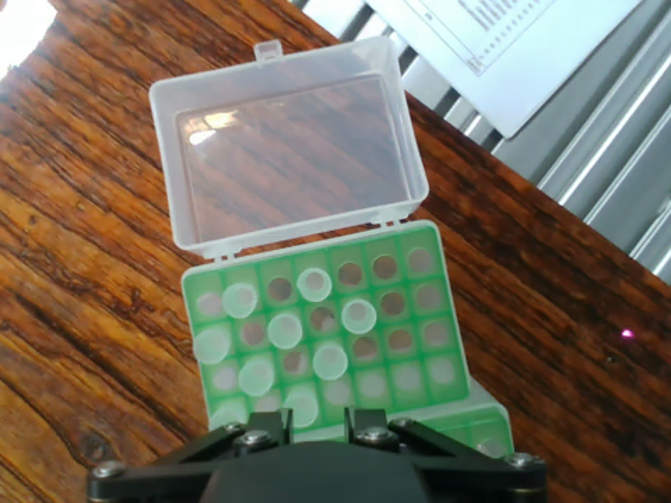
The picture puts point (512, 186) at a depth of 42.9 cm.
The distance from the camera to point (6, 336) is 42.7 cm.
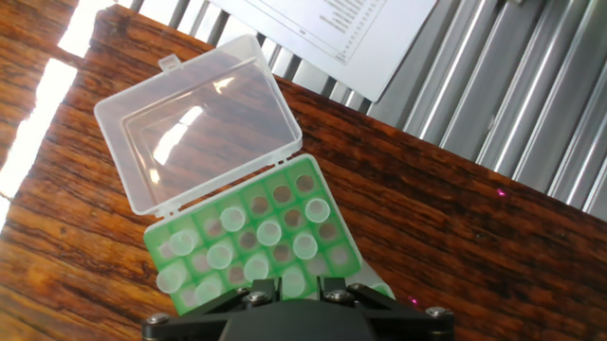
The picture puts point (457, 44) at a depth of 41.7 cm.
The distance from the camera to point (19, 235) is 40.8 cm.
